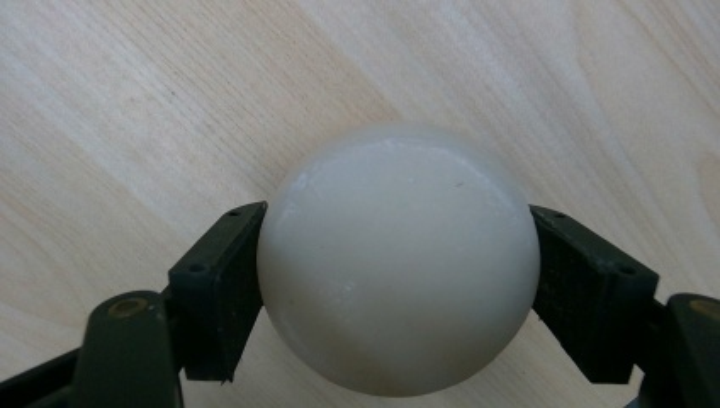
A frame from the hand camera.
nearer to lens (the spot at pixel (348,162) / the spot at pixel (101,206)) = the spot at pixel (348,162)
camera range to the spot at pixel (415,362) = 8.0cm
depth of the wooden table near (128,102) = 11.7cm
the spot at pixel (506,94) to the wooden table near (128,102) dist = 12.2cm
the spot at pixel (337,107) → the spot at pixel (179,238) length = 6.9cm
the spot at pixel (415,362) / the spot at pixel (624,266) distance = 4.5cm
